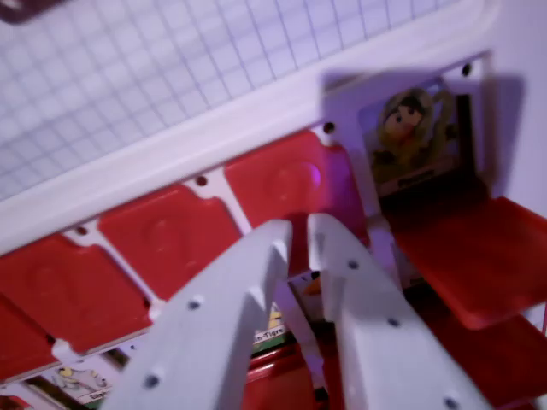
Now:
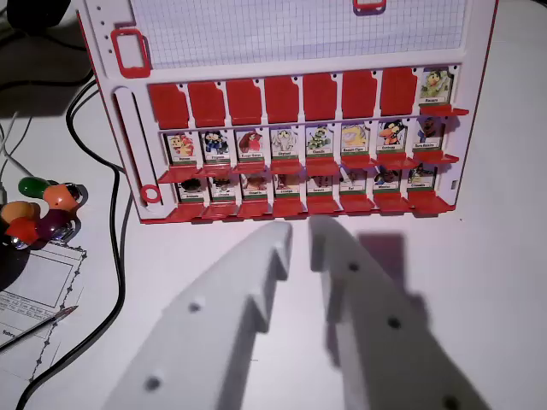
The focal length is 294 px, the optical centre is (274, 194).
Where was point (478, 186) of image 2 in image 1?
out of view
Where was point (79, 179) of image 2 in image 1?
out of view
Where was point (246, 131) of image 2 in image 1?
out of view
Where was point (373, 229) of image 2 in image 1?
out of view
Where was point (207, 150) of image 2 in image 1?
out of view
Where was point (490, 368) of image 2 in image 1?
out of view
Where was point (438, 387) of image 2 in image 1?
on the gripper
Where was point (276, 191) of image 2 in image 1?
out of view
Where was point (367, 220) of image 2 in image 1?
out of view
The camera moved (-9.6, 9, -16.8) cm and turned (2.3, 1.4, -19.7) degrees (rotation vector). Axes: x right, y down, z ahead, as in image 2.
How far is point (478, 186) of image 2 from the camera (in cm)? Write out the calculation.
In image 1: out of view, so can't triangulate
Depth ≈ 29.9 cm
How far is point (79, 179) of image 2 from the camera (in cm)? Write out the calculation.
In image 1: out of view, so can't triangulate
Depth ≈ 33.1 cm
